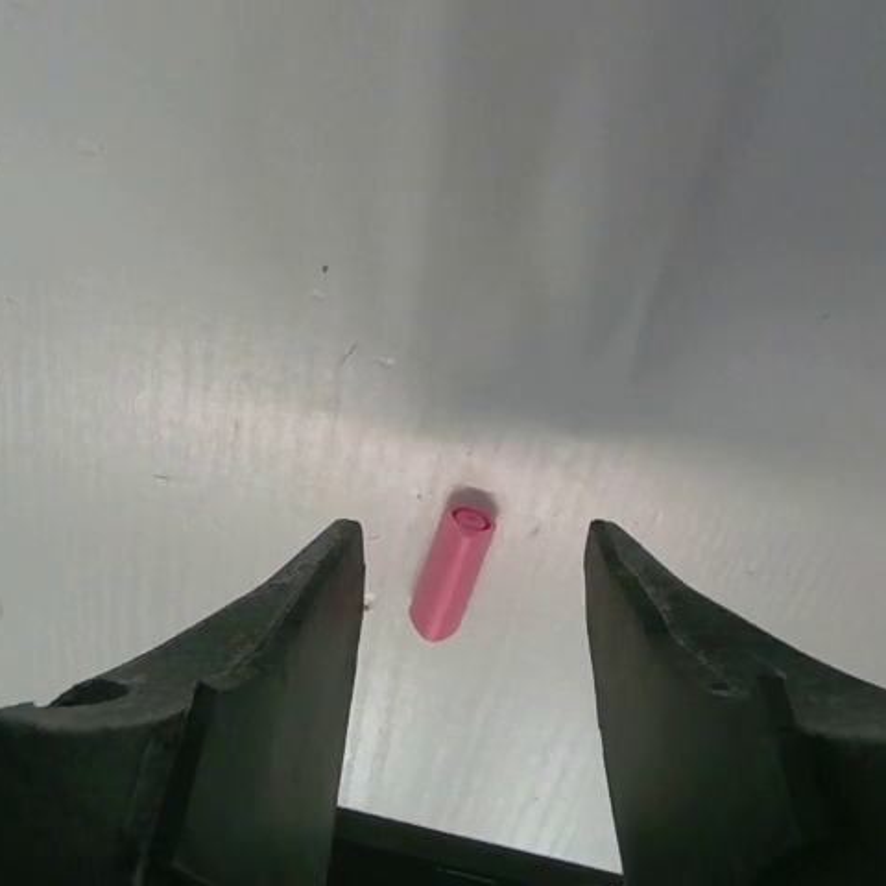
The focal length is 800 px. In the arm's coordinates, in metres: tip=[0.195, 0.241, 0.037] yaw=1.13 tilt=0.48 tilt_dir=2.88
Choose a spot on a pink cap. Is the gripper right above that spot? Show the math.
Pink cap: pixel (462, 536)
Where the gripper would land: (487, 465)
Offset right in the picture ≈ -0.005 m
Offset up in the picture ≈ -0.016 m
Picture right, in the arm's axes = (cos(yaw), sin(yaw)) = (cos(1.13), sin(1.13)) = (0.427, 0.904)
Picture up, in the arm's axes = (-sin(yaw), cos(yaw)) = (-0.904, 0.427)
Move = offset right × picture right + offset up × picture up = -0.005 × (0.427, 0.904) + (-0.016) × (-0.904, 0.427) = (0.012, -0.011) m
New position = tip + move = (0.195, 0.241) + (0.012, -0.011) = (0.207, 0.230) m
Distance to move = √(0.012² + (-0.011)²) = 0.016 m
Lined up (within 0.02 m)? 0.016 < 0.02, so yes
